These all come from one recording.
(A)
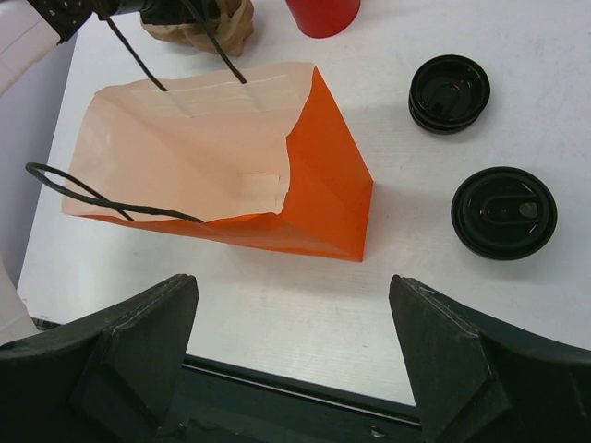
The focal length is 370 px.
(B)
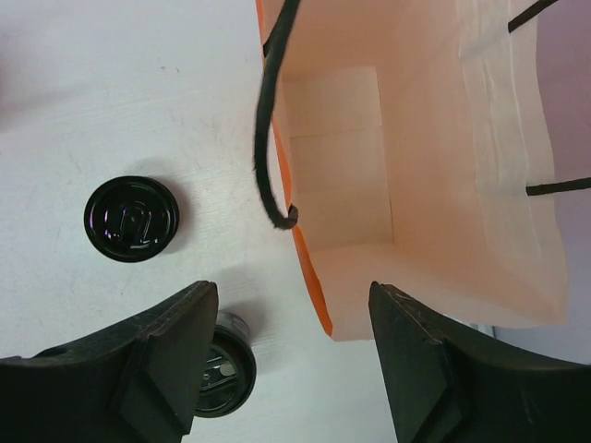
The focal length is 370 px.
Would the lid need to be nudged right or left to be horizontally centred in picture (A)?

left

